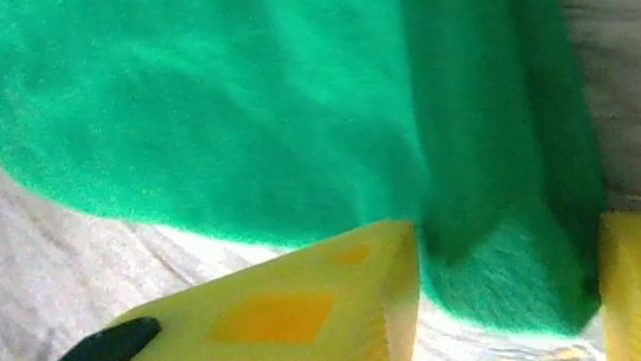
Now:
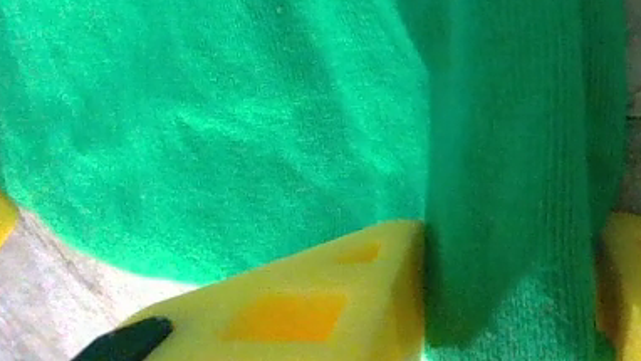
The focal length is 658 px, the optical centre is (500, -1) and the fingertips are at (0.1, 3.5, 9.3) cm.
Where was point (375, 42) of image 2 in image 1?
out of view
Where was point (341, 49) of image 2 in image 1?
out of view
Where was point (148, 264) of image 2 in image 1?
[100, 201]
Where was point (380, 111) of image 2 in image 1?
[312, 41]
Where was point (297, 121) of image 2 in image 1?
[236, 56]
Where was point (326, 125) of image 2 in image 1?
[263, 59]
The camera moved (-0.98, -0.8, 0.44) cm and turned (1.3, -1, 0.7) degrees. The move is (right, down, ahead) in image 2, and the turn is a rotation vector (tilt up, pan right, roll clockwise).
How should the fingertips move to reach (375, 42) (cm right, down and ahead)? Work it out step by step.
In image 1: out of view, so can't triangulate
Depth by eye ~ 9.1 cm
Right of the camera = (x - centre x) * depth / focal length = (375 - 500) * 9.1 / 658 = -1.7 cm
Down from the camera = (y - centre y) * depth / focal length = (42 - (-1)) * 9.1 / 658 = 0.6 cm
Offset = (right, down, depth) - fingertips = (-1.7, 0.6, 9.1) - (0.1, 3.5, 9.3) = (-1.8, -2.9, -0.2) cm
Between the fingers? no
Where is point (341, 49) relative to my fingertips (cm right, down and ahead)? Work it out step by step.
In image 1: out of view, so can't triangulate
Depth by eye ~ 9.5 cm
Right of the camera = (x - centre x) * depth / focal length = (341 - 500) * 9.5 / 658 = -2.3 cm
Down from the camera = (y - centre y) * depth / focal length = (49 - (-1)) * 9.5 / 658 = 0.7 cm
Offset = (right, down, depth) - fingertips = (-2.3, 0.7, 9.5) - (0.1, 3.5, 9.3) = (-2.4, -2.8, 0.2) cm
Between the fingers? no
